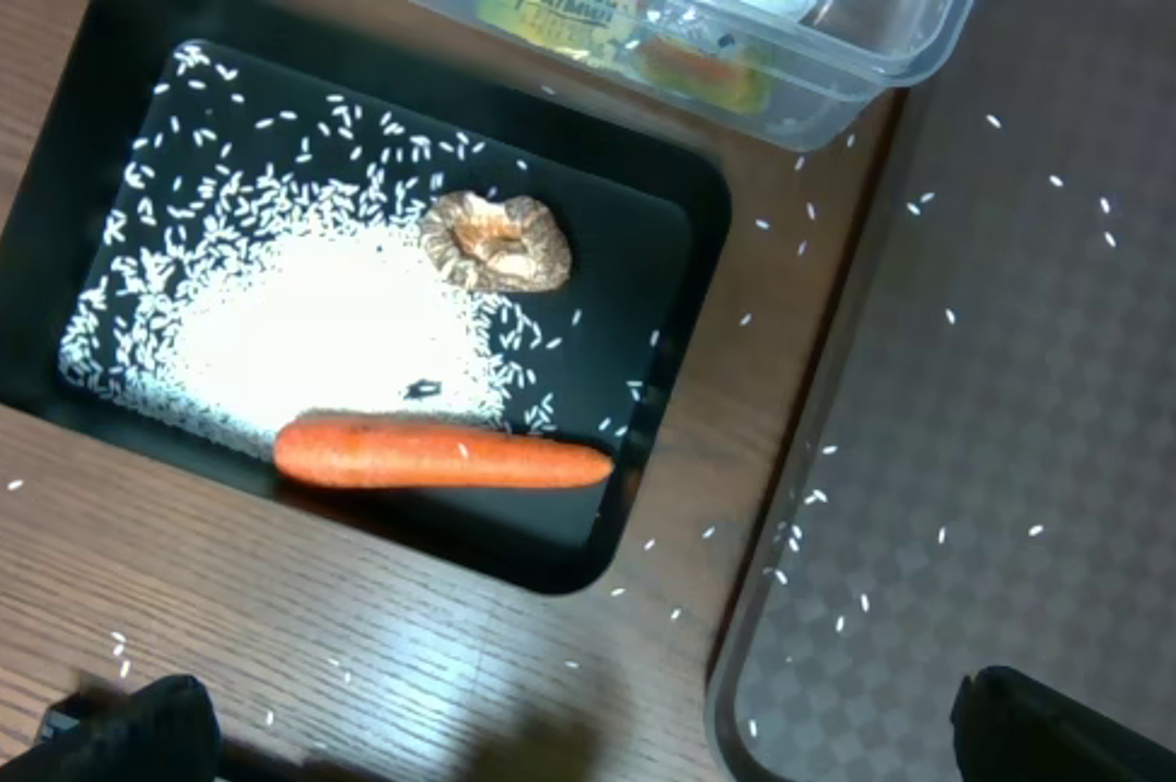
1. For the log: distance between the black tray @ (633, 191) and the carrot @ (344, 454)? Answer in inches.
6.7 in
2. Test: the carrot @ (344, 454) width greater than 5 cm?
no
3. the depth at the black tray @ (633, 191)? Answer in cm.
34.9 cm
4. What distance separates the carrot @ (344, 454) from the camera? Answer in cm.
31.9 cm
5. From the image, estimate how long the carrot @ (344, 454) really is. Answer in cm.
13.6 cm
